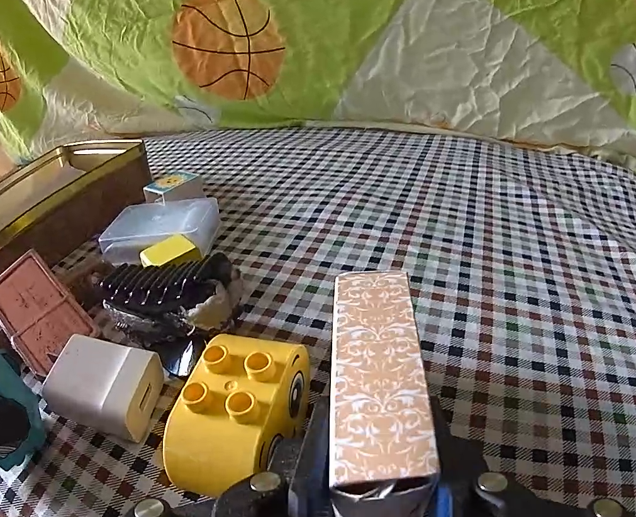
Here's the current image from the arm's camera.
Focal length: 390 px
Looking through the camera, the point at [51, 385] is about 12.9 centimetres away.
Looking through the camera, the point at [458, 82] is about 38.6 centimetres away.
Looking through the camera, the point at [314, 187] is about 32.4 centimetres away.
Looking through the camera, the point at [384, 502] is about 7.3 centimetres away.
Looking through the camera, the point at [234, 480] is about 9.5 centimetres away.
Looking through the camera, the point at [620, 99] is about 32.5 centimetres away.
